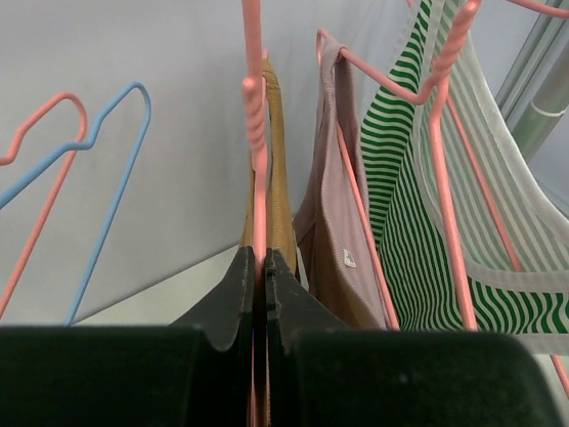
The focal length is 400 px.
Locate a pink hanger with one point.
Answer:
(251, 82)

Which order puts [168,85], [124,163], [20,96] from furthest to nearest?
[124,163], [168,85], [20,96]

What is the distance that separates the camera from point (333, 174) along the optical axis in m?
0.27

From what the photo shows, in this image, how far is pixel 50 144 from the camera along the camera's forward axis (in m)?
0.33

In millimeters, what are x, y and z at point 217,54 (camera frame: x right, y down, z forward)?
(-59, -141, 349)

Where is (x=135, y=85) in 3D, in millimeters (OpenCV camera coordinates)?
(-125, -107, 327)

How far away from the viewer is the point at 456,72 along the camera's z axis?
31.1 cm

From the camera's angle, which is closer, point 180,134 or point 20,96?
point 20,96

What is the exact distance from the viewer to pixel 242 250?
0.14 meters

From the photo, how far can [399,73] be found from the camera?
0.38 metres

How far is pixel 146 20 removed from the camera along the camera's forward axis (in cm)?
29.3

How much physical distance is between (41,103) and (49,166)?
65mm

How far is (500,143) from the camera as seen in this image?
10.66 inches

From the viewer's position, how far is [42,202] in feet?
1.19

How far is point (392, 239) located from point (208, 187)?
0.720ft

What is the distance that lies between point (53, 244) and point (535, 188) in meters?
0.43

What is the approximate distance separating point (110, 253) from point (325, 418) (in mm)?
489

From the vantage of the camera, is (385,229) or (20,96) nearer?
(20,96)
